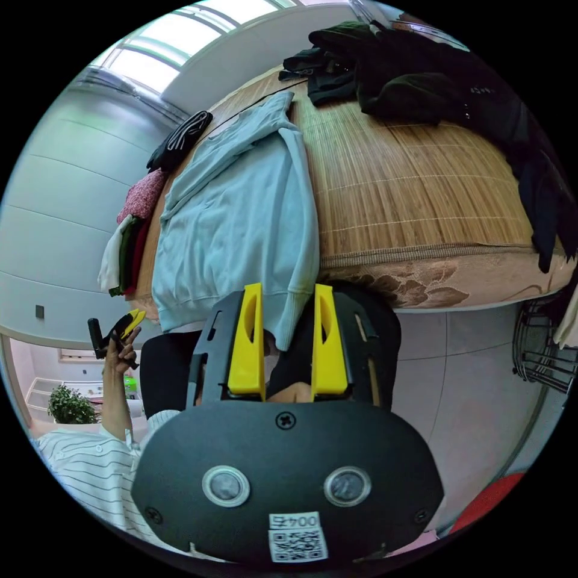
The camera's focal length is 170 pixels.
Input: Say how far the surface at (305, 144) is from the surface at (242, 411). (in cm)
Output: 35.7
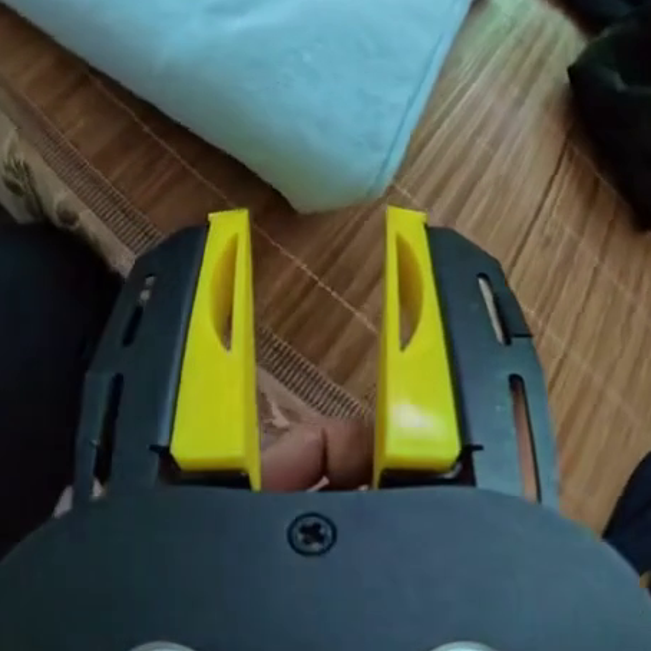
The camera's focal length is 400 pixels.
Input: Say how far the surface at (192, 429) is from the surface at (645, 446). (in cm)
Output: 30.2
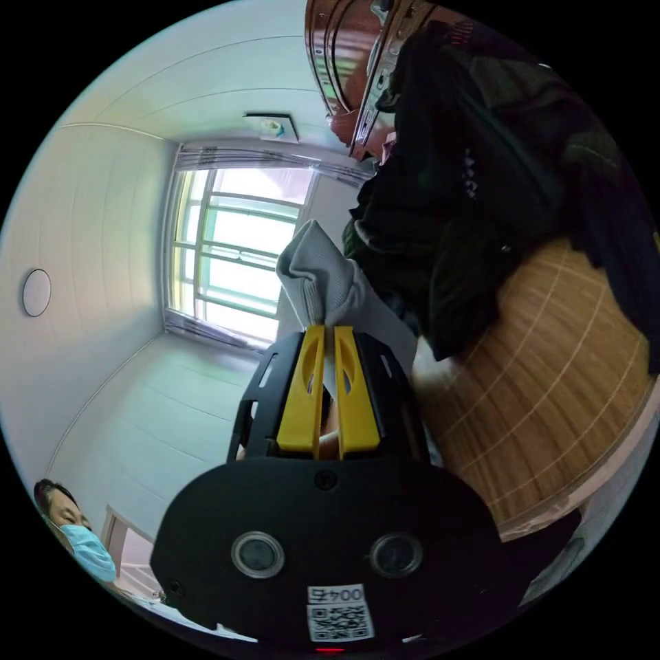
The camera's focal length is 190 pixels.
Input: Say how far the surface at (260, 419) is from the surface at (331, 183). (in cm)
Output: 232.4
